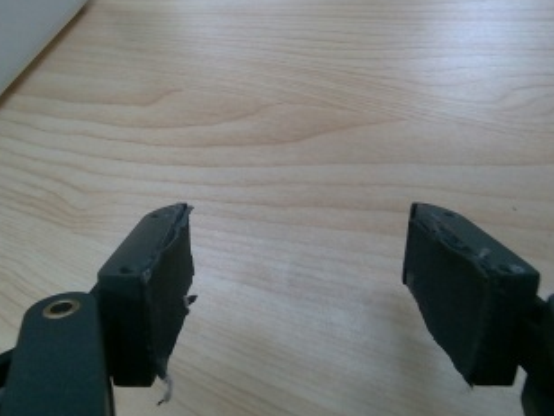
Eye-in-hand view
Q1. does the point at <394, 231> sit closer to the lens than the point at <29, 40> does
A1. yes

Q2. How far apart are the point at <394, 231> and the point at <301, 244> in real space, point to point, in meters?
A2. The direct distance between the point at <394, 231> and the point at <301, 244> works out to 0.033m.

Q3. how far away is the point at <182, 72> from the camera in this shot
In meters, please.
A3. Seen from the camera, the point at <182, 72> lies at a depth of 0.201m.

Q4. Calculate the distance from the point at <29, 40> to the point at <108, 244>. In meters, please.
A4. As the crow flies, the point at <29, 40> to the point at <108, 244> is 0.147m.

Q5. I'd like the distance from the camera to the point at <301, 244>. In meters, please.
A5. The point at <301, 244> lies at roughly 0.139m from the camera.

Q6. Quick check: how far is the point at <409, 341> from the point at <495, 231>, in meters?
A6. Measured in 3D, the distance from the point at <409, 341> to the point at <495, 231> is 0.048m.

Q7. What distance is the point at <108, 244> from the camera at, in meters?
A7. The range from the camera to the point at <108, 244> is 0.152m.

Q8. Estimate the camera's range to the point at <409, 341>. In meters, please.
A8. The depth of the point at <409, 341> is 0.117m.

